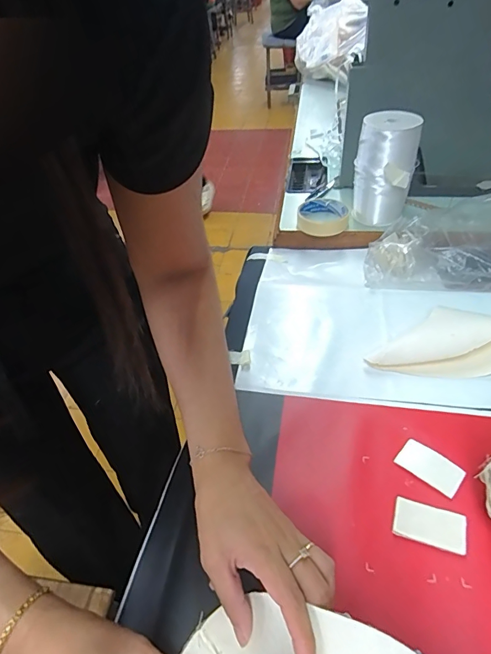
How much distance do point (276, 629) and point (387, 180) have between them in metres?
0.57

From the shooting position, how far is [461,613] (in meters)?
0.30

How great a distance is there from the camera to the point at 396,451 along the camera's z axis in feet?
1.30

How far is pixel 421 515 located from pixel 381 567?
56 millimetres

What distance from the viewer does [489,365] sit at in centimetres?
44.9

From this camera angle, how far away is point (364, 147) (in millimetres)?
604

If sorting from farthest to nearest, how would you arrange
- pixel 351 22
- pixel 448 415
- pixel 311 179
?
1. pixel 351 22
2. pixel 311 179
3. pixel 448 415

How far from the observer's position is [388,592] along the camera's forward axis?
31.6 centimetres

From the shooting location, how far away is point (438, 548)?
331 mm

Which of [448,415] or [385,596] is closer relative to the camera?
[385,596]

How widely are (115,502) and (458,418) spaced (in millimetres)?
645

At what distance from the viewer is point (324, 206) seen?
0.70 meters

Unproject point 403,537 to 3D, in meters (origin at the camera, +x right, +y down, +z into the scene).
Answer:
(0.133, 0.177, 0.340)

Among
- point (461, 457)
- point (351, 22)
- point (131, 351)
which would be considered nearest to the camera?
point (461, 457)

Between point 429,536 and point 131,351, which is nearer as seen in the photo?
point 429,536

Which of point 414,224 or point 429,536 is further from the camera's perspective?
point 414,224

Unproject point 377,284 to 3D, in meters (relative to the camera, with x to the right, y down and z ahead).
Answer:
(0.189, -0.061, 0.579)

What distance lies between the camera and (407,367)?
0.46 metres

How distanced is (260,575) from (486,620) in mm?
178

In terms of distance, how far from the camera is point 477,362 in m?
0.46

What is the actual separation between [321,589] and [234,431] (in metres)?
0.14

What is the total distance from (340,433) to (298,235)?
0.37m

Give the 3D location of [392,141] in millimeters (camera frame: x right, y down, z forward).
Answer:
(210, -265, 576)
